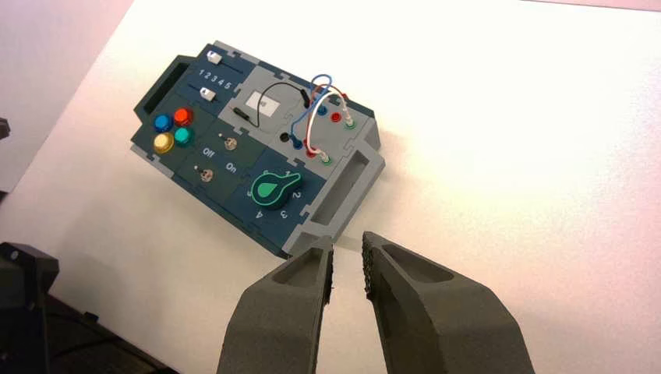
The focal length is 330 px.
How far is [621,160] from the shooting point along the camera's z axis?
410 mm

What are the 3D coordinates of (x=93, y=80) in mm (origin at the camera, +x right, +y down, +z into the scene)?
(-495, -226, 691)

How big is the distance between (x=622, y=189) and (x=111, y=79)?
88.5 centimetres

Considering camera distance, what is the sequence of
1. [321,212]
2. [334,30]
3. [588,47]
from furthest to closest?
[334,30], [588,47], [321,212]

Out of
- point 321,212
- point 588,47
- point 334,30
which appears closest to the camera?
point 321,212

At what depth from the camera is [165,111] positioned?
49.8 cm

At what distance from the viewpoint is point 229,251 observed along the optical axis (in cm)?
49.3

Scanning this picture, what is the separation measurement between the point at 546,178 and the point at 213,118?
0.457 metres

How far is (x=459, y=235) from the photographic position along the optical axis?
42.7cm

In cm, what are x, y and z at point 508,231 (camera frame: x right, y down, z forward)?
(22.7, 5.5, 41.5)

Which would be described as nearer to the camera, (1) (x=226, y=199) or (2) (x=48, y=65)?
(1) (x=226, y=199)

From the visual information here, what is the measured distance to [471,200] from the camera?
43.8 centimetres

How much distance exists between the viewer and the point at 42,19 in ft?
2.011

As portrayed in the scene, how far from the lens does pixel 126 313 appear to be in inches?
19.73

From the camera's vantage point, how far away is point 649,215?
1.262ft

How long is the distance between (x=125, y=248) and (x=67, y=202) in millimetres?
174

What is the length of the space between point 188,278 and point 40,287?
174 millimetres

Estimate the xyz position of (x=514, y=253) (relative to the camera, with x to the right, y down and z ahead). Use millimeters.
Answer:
(228, 81, 405)

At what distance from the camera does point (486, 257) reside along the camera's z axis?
0.411 m

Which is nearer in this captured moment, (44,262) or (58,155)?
(44,262)

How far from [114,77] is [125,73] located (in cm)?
2.7

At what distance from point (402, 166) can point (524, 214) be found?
0.166 metres

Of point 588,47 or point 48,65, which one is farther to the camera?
point 48,65
